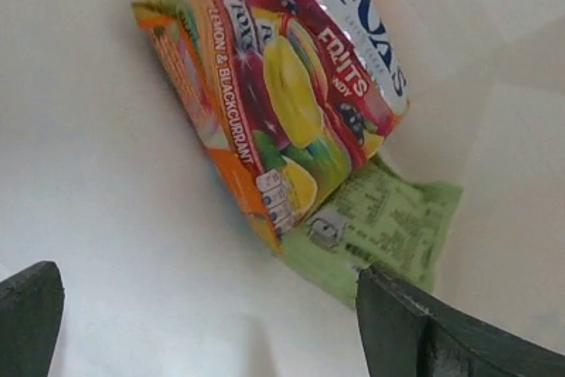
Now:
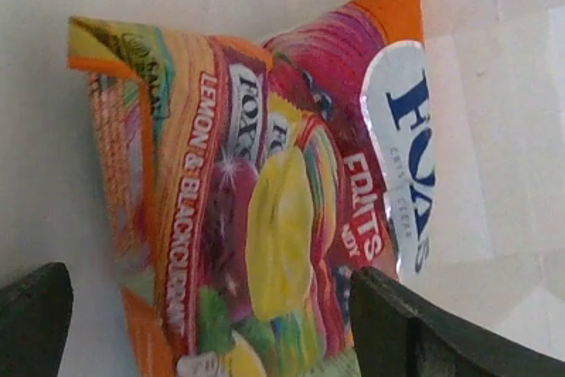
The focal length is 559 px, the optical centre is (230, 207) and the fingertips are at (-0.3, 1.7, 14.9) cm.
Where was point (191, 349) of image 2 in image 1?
[261, 169]
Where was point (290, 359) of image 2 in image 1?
[328, 169]
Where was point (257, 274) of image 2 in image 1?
[285, 118]
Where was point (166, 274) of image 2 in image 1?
[229, 127]
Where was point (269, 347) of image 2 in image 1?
[311, 163]
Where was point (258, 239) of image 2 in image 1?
[277, 96]
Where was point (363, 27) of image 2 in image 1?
out of view
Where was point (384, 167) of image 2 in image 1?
[346, 32]
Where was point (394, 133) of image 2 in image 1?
[343, 7]
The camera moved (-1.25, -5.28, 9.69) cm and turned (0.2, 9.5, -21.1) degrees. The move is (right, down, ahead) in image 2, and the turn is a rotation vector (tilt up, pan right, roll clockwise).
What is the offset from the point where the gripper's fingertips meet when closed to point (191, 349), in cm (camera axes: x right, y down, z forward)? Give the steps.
Match in image 1: (261, 169)
Lens distortion: small
Corrected for the turn = (261, 169) rotated by (-0.2, -9.5, 21.1) degrees = (181, 168)
Disparity in y = 168 - 349 = -181 px
Pixels from centre = 168 - 207 = -39 px
Depth = (focal length * move down - pixels from centre * move ahead) / disparity = (559 * (-5.28) - (-39) * 9.69) / (-181) = (-2951.52 - (-377.91)) / (-181) = -2573.61 / (-181) = 14.2 cm
Right of the camera = (x - centre x) * depth / focal length = (191 - 230) * 14.2 / 559 = -1.0 cm
Down from the camera = (y - centre y) * depth / focal length = (349 - 207) * 14.2 / 559 = 3.6 cm
Offset = (right, down, depth) - fingertips = (-1.0, 3.6, 14.2) - (-0.3, 1.7, 14.9) = (-0.7, 1.9, -0.7) cm
Between the fingers? yes
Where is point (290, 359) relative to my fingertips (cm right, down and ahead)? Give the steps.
Match in image 1: (328, 169)
Lens distortion: small
Corrected for the turn = (328, 169) rotated by (-0.2, -9.5, 21.1) degrees = (243, 192)
Disparity in y = 192 - 359 = -167 px
Pixels from centre = 192 - 207 = -15 px
Depth = (focal length * move down - pixels from centre * move ahead) / disparity = (559 * (-5.28) - (-15) * 9.69) / (-167) = (-2951.52 - (-145.35)) / (-167) = -2806.17 / (-167) = 16.8 cm
Right of the camera = (x - centre x) * depth / focal length = (290 - 230) * 16.8 / 559 = 1.8 cm
Down from the camera = (y - centre y) * depth / focal length = (359 - 207) * 16.8 / 559 = 4.6 cm
Offset = (right, down, depth) - fingertips = (1.8, 4.6, 16.8) - (-0.3, 1.7, 14.9) = (2.1, 2.9, 1.9) cm
Between the fingers? no
